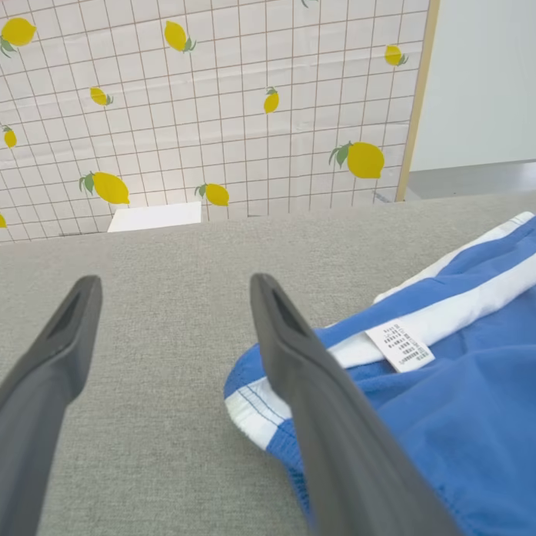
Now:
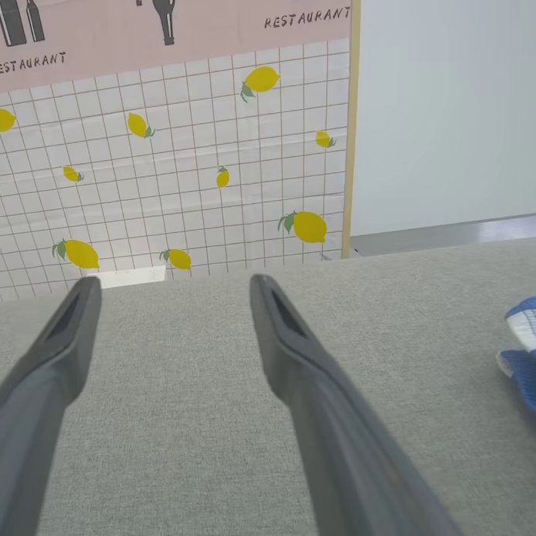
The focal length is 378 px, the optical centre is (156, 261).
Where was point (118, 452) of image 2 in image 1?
[202, 436]
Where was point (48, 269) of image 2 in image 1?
[75, 204]
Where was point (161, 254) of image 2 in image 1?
[197, 190]
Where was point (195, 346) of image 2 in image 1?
hidden
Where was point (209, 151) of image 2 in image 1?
[258, 68]
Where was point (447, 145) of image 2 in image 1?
[530, 68]
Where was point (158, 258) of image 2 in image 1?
[193, 193]
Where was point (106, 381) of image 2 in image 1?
[174, 345]
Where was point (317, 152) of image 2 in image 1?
[385, 71]
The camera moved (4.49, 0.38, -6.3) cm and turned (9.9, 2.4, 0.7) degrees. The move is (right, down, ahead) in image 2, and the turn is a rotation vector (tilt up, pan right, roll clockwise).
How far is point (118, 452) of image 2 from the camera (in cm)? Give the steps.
Same point in image 1: (202, 436)
Lens distortion: small
Without the rotation = (202, 436) rotated by (-9.9, -2.4, -0.7) degrees = (193, 522)
Shift in x = 193 − 118 = 75 px
Pixels from centre = 193 − 156 = 37 px
Depth = (focal length × move right − pixels from centre × move ahead) / shift = (378 × 4.49 − 37 × (-6.3)) / 75 = (1697.22 − (-233.1)) / 75 = 1930.32 / 75 = 25.7 cm
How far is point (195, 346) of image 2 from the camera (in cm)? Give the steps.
Same point in image 1: hidden, so can't triangulate
Depth ≈ 33.9 cm
